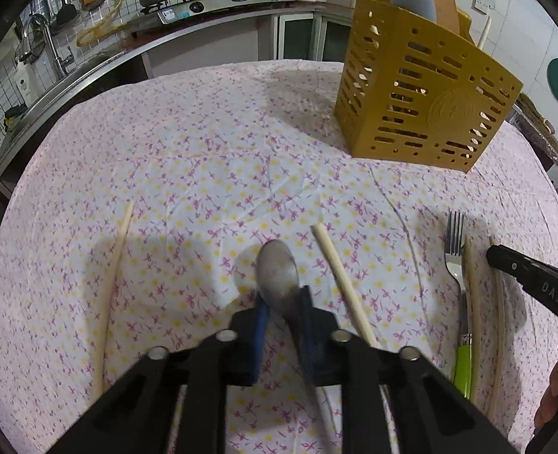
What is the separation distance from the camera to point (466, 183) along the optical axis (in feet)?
0.568

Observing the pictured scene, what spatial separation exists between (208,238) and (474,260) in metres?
0.204

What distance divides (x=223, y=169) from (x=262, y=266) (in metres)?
0.085

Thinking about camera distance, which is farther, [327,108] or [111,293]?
[327,108]

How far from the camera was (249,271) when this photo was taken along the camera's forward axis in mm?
129

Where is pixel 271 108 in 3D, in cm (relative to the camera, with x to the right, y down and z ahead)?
(-0.8, -11.7, 20.4)

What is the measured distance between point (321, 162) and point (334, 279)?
0.091m

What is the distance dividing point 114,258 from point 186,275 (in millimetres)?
60

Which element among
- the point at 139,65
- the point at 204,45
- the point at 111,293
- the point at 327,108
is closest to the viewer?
the point at 111,293

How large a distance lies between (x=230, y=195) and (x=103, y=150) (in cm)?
16.7

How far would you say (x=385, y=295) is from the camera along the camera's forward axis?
123 millimetres

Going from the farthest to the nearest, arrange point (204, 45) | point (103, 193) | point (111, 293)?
point (204, 45) > point (103, 193) > point (111, 293)

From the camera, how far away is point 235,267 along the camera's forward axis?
130mm

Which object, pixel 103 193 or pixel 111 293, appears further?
pixel 103 193

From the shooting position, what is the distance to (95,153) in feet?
0.587

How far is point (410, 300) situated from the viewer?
0.397 ft

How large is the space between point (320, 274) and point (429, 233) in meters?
0.093

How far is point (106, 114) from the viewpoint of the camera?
0.711ft

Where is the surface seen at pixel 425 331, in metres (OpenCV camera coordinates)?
(0.092, 0.065, 0.111)

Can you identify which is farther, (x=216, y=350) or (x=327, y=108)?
(x=327, y=108)

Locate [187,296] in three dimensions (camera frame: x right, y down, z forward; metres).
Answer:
(-0.053, 0.040, 0.121)

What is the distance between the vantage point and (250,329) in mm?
80

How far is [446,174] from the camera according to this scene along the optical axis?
0.176m
